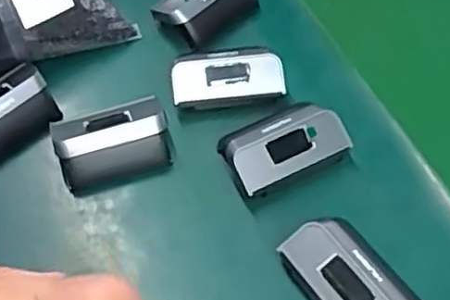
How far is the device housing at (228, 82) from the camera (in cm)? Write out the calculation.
Edges: (171, 85), (284, 71)
Actual span ≈ 7.8 cm
Span in pixels = √((284 − 171)² + (85 − 71)²) = 114 px
Focal length ≈ 640 px
Depth = focal length × actual span / span in pixels = 640 × 7.8 / 114 = 43.8 cm
